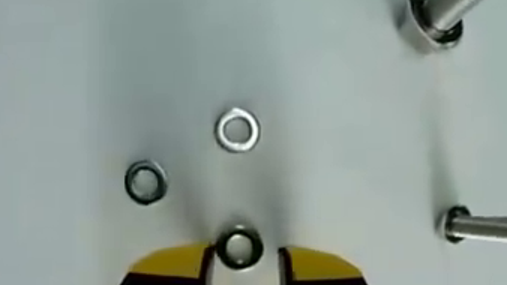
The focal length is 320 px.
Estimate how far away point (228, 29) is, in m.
0.148
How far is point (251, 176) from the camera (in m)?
0.130
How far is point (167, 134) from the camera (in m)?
0.135
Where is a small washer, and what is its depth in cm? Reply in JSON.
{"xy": [239, 114], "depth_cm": 13.7}
